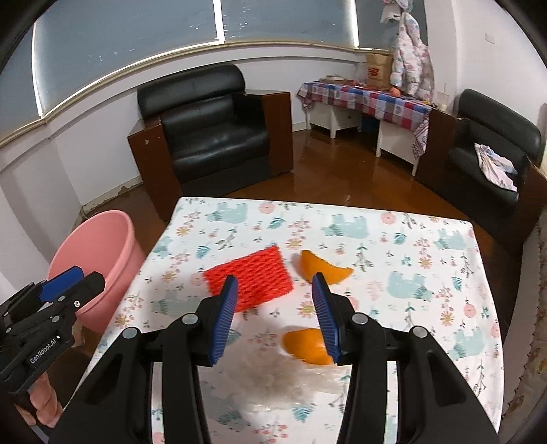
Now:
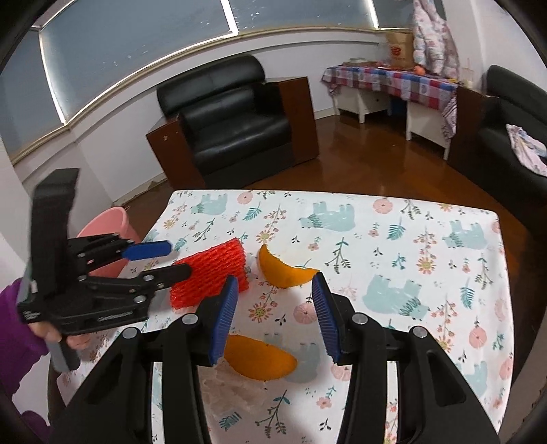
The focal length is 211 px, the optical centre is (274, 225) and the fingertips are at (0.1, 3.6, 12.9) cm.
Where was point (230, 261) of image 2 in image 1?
[273, 266]
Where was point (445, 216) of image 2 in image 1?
[434, 226]
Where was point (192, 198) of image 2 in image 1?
[206, 206]
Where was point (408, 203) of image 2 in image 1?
[406, 215]
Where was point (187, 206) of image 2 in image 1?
[201, 213]
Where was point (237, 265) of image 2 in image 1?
[281, 269]
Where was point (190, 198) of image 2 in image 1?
[203, 206]
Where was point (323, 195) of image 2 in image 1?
[338, 208]
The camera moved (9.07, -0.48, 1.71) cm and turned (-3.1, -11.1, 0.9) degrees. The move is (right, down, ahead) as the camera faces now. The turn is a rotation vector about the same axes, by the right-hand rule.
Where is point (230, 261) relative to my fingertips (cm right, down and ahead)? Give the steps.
In image 1: (273, 266)
Lens distortion: small
Corrected for the turn = (273, 266) rotated by (3.1, 11.1, -0.9) degrees = (315, 255)
Shift in x = 315 - 230 = 85 px
Pixels from centre = 315 - 274 = 41 px
Depth = (focal length * move right - pixels from centre * move ahead) / shift = (211 * 9.07 - 41 * 1.71) / 85 = (1913.77 - 70.11) / 85 = 1843.66 / 85 = 21.7 cm
Right of the camera ~ -4.6 cm
Down from the camera ~ 3.8 cm
Offset = (right, down, depth) - fingertips = (-4.6, 3.8, 21.7) - (0.1, 3.6, 12.9) = (-4.7, 0.2, 8.8) cm
If I closed now, would that point be between the fingertips? no
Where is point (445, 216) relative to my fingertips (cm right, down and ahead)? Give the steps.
In image 1: (434, 226)
Lens distortion: too large to triangulate
Depth ~ 19.0 cm
Right of the camera ~ 20.4 cm
Down from the camera ~ -1.0 cm
Offset = (right, down, depth) - fingertips = (20.4, -1.0, 19.0) - (0.1, 3.6, 12.9) = (20.3, -4.6, 6.1) cm
If I closed now, would that point be between the fingertips? no
